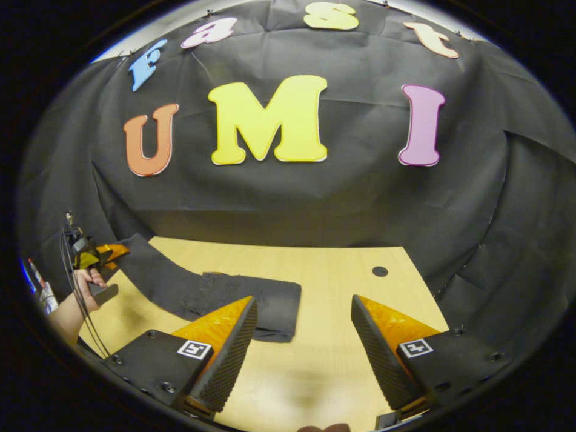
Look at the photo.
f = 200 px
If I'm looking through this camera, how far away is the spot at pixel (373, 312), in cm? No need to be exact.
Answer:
11 cm
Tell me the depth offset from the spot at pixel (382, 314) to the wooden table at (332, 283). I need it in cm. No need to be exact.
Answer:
43 cm
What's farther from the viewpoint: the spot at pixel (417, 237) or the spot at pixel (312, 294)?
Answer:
The spot at pixel (417, 237)
